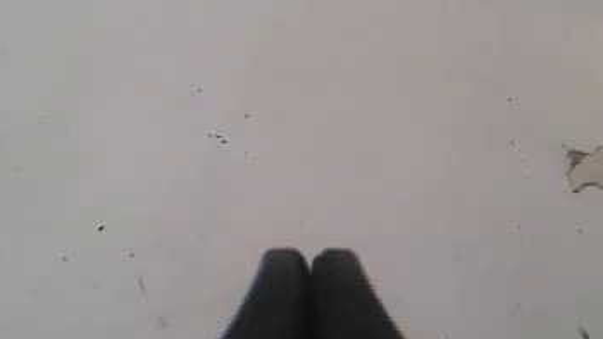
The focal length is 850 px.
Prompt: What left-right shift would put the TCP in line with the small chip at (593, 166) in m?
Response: 0.103 m right.

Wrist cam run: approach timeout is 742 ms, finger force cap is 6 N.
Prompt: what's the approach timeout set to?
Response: The approach timeout is 742 ms.

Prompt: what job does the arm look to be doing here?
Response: Unclear, nothing is being gripped.

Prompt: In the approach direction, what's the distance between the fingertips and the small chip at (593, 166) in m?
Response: 0.172 m.

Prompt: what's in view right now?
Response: A pale, marked surface with dark specks, a tan patch with a dark edge at the right, and two dark gripper fingers.

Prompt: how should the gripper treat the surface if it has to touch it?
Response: Lightly, without scraping it.

